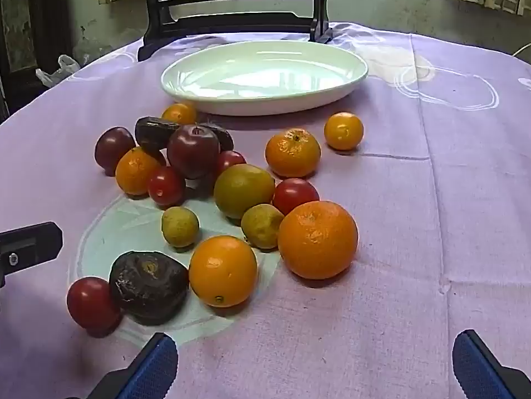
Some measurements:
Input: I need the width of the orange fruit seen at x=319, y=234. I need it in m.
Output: 0.044 metres
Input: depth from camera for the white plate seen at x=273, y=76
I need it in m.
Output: 0.424 metres
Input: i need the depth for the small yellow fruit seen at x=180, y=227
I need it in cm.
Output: 20.2 centimetres
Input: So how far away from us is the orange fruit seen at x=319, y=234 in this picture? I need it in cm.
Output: 17.9 centimetres
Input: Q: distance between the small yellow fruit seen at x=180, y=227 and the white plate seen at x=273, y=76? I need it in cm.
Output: 30.7 centimetres
